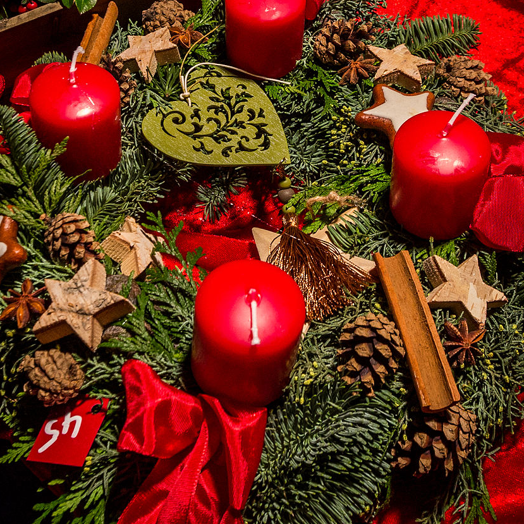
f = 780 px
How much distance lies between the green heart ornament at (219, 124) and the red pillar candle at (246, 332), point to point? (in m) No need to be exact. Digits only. 0.18
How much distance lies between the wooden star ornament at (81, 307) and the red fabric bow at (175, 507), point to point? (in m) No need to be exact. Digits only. 0.12
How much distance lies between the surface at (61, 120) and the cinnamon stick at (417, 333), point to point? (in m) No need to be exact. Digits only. 0.25
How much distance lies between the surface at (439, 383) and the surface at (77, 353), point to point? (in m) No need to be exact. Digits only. 0.21
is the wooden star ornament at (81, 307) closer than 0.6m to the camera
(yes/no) yes
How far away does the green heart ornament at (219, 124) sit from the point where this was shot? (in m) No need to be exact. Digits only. 0.54
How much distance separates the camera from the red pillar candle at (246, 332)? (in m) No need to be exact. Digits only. 0.40
